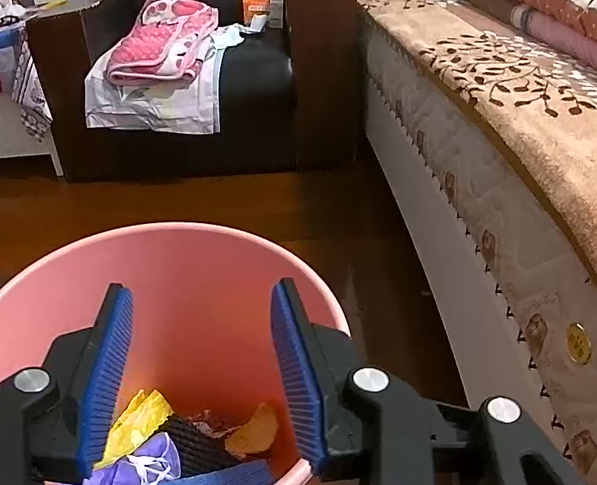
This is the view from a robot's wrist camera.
Operator: What's the distance between the orange-yellow peel-like scrap at (259, 427) and the crumpled yellow plastic bag at (136, 423)?
Robot: About 109 millimeters
Operator: Which is nearest the camera out of the spot at pixel (114, 483) and the crumpled yellow plastic bag at (136, 423)?
Robot: The spot at pixel (114, 483)
Operator: If I'm looking through this camera, how far away is the orange-yellow peel-like scrap at (259, 427)?
Robot: About 391 millimeters
Operator: Range to the spot at pixel (198, 296)?
Robot: About 340 millimeters
Operator: Give the depth of the spot at pixel (334, 259) relative to the camera.
Robot: About 1062 millimeters
